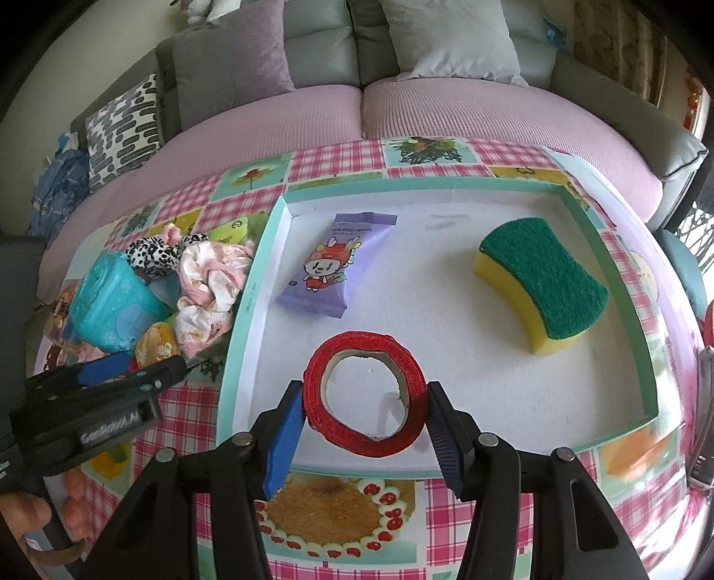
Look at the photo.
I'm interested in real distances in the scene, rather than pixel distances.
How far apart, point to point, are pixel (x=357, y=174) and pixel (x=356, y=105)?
About 42.7 cm
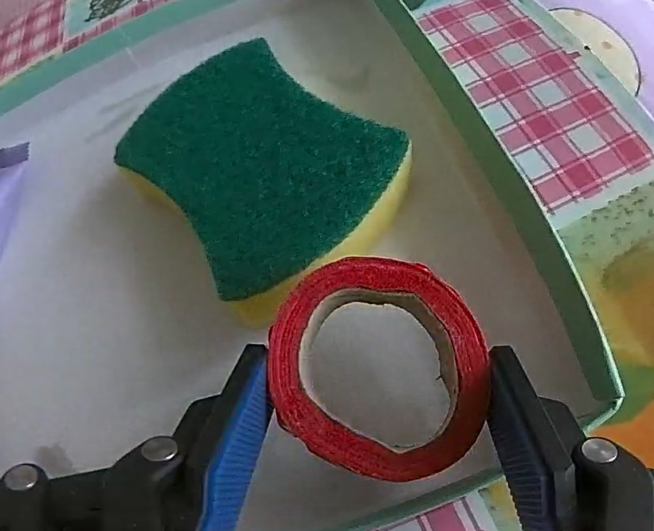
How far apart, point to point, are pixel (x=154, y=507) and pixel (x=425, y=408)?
About 9.1 cm
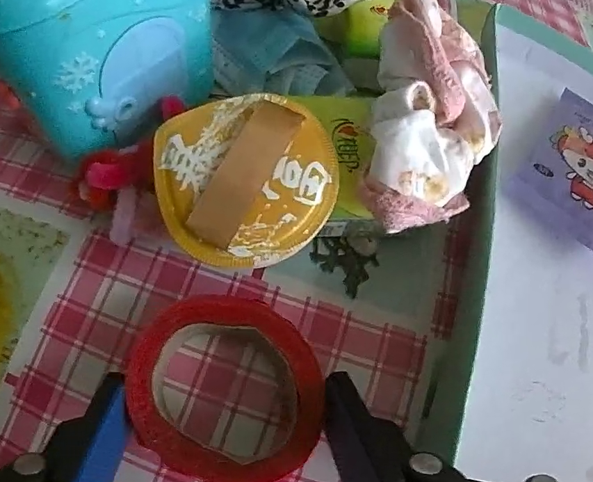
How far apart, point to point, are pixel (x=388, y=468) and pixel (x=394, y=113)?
About 8.7 cm
